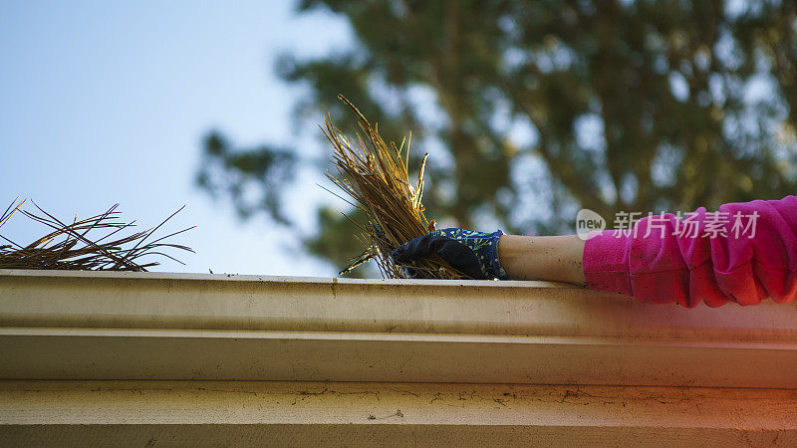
[request] the depth at the blue patterned glove?
[reply] 1.27 meters
